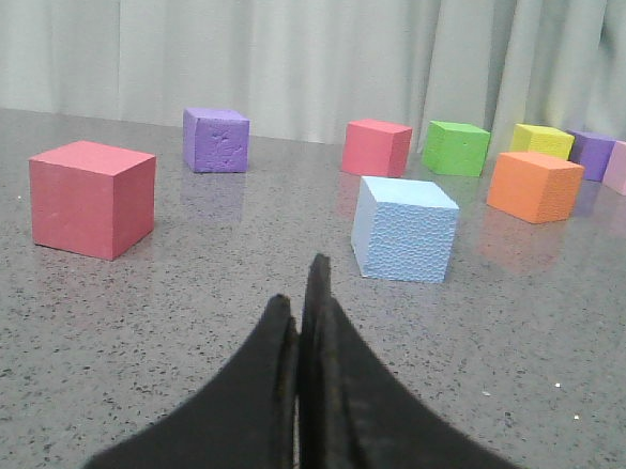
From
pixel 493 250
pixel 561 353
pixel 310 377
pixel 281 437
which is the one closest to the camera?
pixel 281 437

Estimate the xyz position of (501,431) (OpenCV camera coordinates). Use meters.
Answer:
(0.087, 0.091, 0.250)

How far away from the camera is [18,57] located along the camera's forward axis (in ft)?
2.361

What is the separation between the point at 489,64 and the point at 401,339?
0.582 meters

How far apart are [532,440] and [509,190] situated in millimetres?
358

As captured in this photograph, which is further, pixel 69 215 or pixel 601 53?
pixel 601 53

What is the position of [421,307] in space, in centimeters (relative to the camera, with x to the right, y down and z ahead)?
(7.1, 4.8, 35.0)

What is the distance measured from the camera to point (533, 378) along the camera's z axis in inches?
11.48

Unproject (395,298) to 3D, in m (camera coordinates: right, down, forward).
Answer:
(0.056, 0.043, 0.357)

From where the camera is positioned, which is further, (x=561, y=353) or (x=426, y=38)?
(x=426, y=38)

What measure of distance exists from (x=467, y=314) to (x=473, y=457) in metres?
0.297

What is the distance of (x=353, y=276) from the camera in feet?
1.251

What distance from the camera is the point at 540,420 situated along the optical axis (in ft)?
0.855

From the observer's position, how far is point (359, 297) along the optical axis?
35.2 cm

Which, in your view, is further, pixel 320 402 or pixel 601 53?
pixel 601 53

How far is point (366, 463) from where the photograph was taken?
0.062 m

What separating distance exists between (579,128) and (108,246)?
2.377ft

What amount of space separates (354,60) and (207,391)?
2.366ft

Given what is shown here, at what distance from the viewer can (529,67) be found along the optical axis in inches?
29.81

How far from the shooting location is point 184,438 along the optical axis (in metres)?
0.063

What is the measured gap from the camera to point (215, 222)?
442 millimetres

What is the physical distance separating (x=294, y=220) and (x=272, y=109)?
345 millimetres

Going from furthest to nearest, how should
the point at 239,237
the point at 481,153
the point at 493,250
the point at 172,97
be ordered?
the point at 172,97
the point at 481,153
the point at 493,250
the point at 239,237
